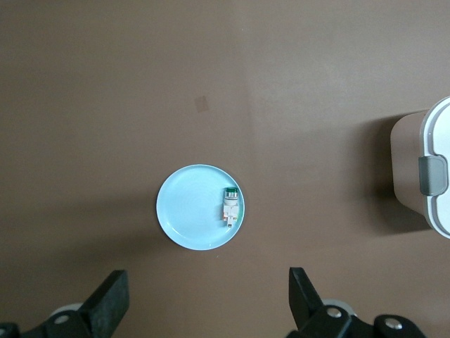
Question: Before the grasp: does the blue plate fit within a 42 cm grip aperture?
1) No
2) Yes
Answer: 2)

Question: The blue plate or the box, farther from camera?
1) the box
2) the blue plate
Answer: 2)

